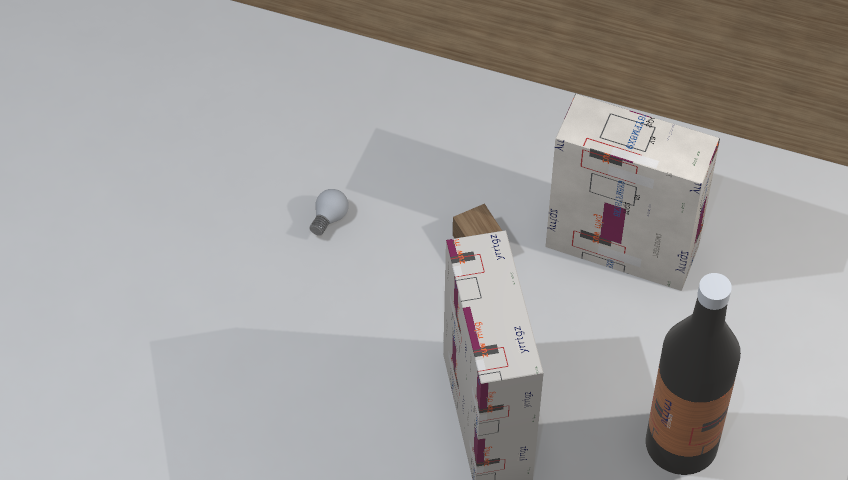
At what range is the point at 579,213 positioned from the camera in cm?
231.7

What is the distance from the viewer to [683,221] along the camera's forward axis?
88.87 inches

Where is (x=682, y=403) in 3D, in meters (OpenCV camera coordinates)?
(0.254, 0.161, 2.119)

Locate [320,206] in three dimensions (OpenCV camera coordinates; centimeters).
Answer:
(-11.4, -3.7, 238.7)

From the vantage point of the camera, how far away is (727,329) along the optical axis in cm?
206.7

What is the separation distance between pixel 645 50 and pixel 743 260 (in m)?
1.361

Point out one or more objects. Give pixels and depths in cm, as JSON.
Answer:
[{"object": "bottle", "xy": [694, 383], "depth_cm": 208.2}, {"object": "bulb", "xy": [328, 210], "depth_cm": 238.3}]

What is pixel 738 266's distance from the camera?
238.0 cm

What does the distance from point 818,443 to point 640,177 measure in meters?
0.337

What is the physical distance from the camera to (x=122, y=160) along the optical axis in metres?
2.457

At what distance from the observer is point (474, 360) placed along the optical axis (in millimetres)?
2061

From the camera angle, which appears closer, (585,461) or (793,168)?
(585,461)

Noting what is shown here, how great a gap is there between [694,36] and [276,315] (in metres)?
1.573

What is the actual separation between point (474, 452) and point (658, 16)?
1.716 meters

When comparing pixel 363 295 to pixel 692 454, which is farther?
pixel 363 295

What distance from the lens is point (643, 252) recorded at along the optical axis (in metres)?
2.330

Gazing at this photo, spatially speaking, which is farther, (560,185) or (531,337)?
(560,185)

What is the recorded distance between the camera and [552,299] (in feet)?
7.726
